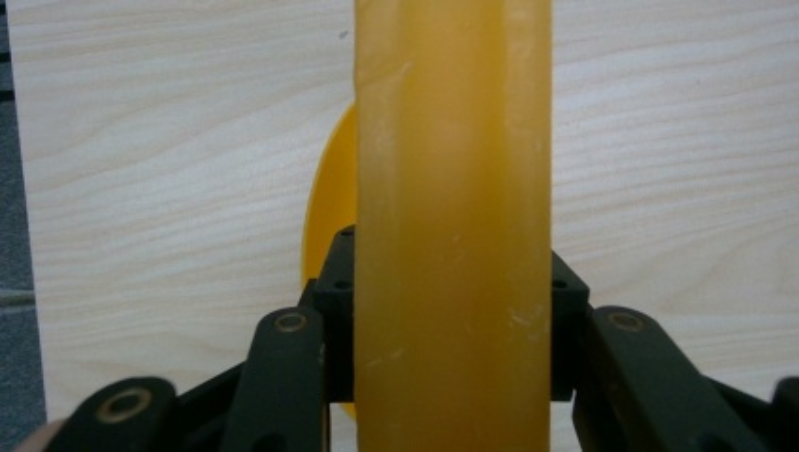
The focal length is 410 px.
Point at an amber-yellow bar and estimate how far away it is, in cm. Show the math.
Location: (453, 55)
Edge pixels: (358, 226), (549, 226)
Span in pixels = 549 - 358 = 191 px
Actual span ≈ 3.2 cm
Distance = focal length * actual span / span in pixels = 410 * 3.2 / 191 = 6.9 cm
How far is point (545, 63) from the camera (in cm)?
6.7
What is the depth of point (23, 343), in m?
0.826
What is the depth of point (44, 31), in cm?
19.5
